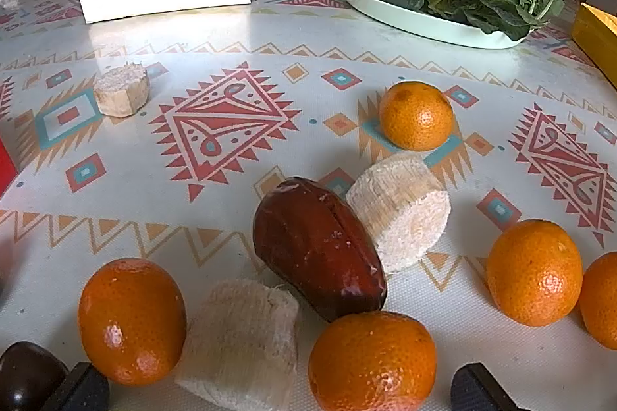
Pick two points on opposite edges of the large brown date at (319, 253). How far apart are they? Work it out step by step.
Physical span ≈ 2.6 cm
Endpoints: (292, 284), (355, 216)
Span in the image = √((355 - 292)² + (284 - 216)²) = 93 px
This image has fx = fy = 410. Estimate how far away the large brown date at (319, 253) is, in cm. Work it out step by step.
Depth = focal length · physical span / span in the image = 410 · 2.6 / 93 = 11.5 cm
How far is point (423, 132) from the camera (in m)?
0.152
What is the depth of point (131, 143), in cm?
17.3
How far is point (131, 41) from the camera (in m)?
0.242
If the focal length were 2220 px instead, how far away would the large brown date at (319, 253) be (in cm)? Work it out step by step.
Depth = focal length · physical span / span in the image = 2220 · 2.6 / 93 = 62.1 cm
